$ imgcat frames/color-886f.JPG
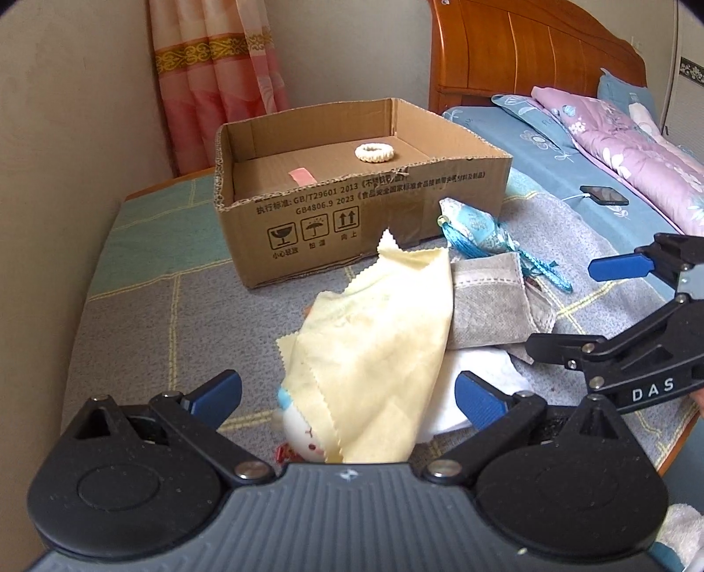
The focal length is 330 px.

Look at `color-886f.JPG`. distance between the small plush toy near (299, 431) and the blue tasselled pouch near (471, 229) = 18.9 centimetres
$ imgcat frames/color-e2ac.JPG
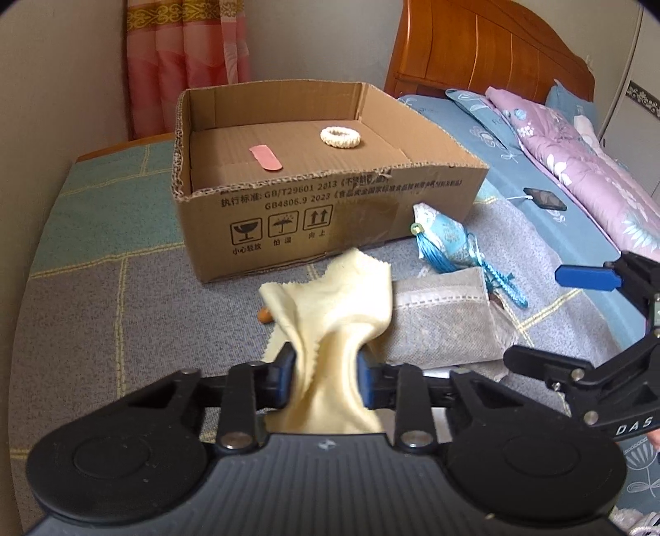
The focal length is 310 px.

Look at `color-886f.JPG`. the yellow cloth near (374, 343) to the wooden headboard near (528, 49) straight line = 150.2 centimetres
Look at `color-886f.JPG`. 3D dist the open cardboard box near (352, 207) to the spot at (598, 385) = 19.0 centimetres
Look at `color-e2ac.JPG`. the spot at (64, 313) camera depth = 16.8 centimetres
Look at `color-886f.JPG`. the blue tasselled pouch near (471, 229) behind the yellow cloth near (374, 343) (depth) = 6.6 centimetres
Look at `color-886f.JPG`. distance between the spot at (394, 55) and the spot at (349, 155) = 100.4 centimetres
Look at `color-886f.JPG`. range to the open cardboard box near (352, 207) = 22.9 centimetres
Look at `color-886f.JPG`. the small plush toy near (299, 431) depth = 13.7 centimetres
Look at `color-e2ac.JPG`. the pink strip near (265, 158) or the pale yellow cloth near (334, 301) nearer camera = The pale yellow cloth
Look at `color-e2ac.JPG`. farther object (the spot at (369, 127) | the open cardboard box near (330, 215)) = The spot at (369, 127)
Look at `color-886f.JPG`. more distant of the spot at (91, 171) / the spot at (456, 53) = The spot at (456, 53)
